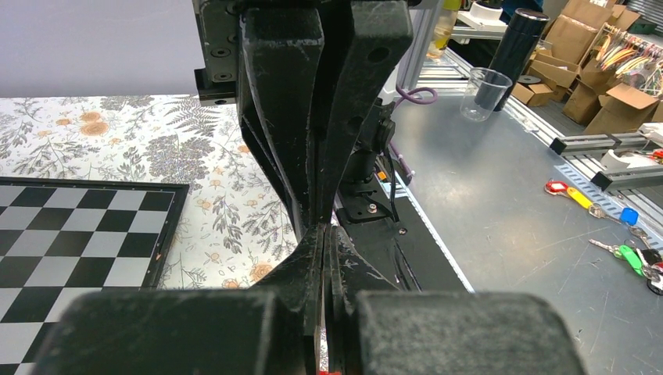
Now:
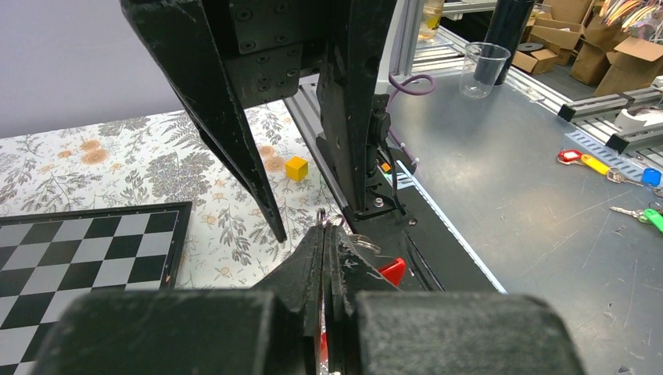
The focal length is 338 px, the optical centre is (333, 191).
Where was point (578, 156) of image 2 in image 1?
[565, 188]
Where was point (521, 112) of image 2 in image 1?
[516, 139]
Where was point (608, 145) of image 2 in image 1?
[593, 181]
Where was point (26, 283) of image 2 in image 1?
[13, 245]
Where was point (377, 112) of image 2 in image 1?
[384, 121]
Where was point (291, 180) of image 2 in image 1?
hidden
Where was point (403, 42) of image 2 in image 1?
[411, 57]
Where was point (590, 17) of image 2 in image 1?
[587, 60]
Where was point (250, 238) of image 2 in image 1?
[243, 228]
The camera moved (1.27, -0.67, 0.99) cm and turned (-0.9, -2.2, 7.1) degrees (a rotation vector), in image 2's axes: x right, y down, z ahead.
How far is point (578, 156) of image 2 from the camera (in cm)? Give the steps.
In image 1: (565, 188)
Lens distortion: small
With the camera's turn undone = (565, 188) rotated by (0.9, 2.2, -7.1) degrees = (582, 152)
Disparity in x = 582 − 578 = 4 px, too small to triangulate
Depth by eye ≈ 56.8 cm
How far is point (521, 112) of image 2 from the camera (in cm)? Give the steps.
In image 1: (516, 139)
Lens distortion: small
With the camera's turn undone = (516, 139) rotated by (0.9, 2.2, -7.1) degrees = (525, 109)
Disparity in x = 525 − 521 = 4 px, too small to triangulate
Depth by eye ≈ 68.2 cm
